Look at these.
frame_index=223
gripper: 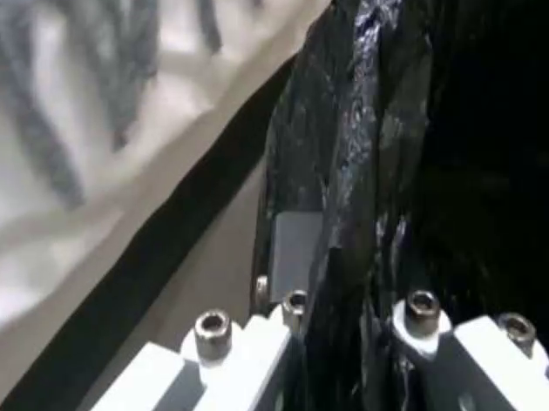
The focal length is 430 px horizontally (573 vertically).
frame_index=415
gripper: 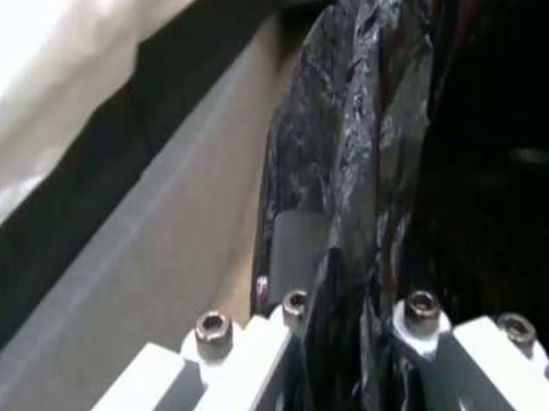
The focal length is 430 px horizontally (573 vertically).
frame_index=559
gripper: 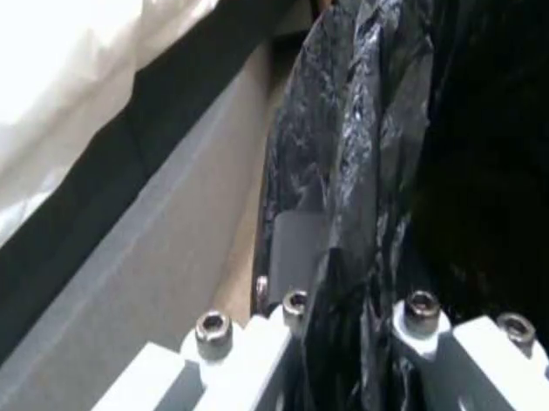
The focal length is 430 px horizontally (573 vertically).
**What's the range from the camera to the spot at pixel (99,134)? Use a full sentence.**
Relative to the camera, the spot at pixel (99,134) sits at a depth of 50 cm.

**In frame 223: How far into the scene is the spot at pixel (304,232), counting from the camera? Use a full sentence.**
The spot at pixel (304,232) appears at a camera distance of 12 cm.

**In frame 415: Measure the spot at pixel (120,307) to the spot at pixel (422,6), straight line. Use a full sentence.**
The 3D distance between the spot at pixel (120,307) and the spot at pixel (422,6) comes to 43 cm.

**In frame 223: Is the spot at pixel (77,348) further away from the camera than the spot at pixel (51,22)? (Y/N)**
Y

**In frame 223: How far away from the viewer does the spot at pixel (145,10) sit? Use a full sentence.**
In camera coordinates, the spot at pixel (145,10) has a depth of 31 cm.

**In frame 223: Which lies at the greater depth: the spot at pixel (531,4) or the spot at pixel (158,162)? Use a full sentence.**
When the spot at pixel (531,4) and the spot at pixel (158,162) are compared by camera distance, the farther is the spot at pixel (158,162).

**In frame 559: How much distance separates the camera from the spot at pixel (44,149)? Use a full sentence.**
The z-distance from the camera to the spot at pixel (44,149) is 39 cm.

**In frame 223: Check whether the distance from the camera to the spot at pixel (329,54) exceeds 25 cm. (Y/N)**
N

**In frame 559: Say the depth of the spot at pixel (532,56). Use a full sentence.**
The spot at pixel (532,56) lies at roughly 16 cm from the camera.

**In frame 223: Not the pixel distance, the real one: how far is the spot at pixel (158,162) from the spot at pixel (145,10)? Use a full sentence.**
From the spot at pixel (158,162) to the spot at pixel (145,10) it is 8 cm.

